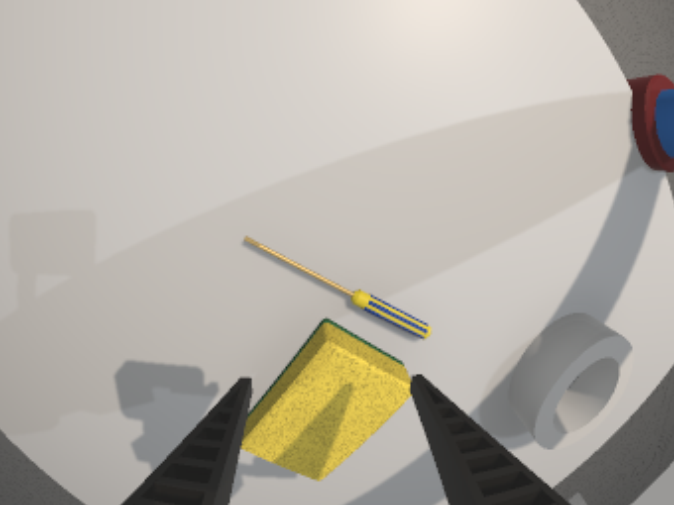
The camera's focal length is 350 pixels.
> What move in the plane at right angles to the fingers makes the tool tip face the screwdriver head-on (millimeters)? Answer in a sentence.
The gripper is lined up with the screwdriver once it moves 24 millimetres to the right and 10 millimetres up.
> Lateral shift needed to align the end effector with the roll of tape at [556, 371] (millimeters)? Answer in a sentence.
The lateral move that lines the hand up with the roll of tape is 171 millimetres to the right.
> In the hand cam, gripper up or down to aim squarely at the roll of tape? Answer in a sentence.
Aiming the end effector at the roll of tape requires, in the camera image, a move down.
